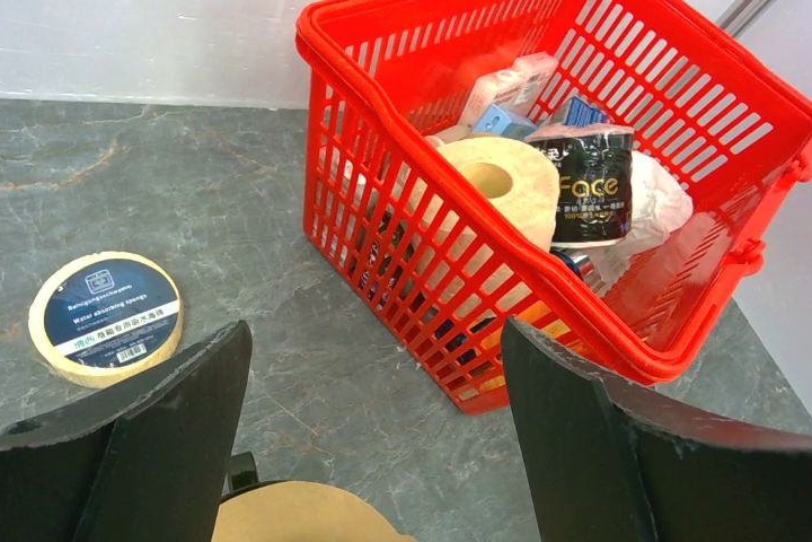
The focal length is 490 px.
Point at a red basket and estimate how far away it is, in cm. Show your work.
Pixel: (399, 53)
Endpoints: (305, 206), (779, 206)
Apparent size = 779 − 305 = 474 px
Real size ≈ 39.4 cm
Distance = focal length × real size ÷ apparent size = 490 × 39.4 ÷ 474 = 40.7 cm
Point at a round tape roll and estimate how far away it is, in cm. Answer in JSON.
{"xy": [106, 305], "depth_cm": 38.0}
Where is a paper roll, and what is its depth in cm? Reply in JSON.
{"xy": [505, 168], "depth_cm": 37.3}
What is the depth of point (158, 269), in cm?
40.9
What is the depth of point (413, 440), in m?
0.440
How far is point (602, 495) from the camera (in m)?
0.083
